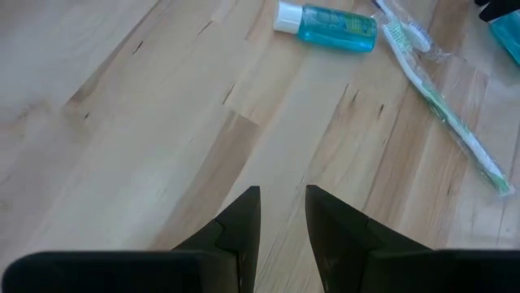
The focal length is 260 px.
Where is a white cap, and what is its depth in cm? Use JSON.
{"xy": [288, 19], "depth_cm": 22.0}
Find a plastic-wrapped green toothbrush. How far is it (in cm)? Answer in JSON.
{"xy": [392, 29], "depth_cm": 24.6}
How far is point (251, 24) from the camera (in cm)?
23.0
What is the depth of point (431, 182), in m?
0.224
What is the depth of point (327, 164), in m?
0.210
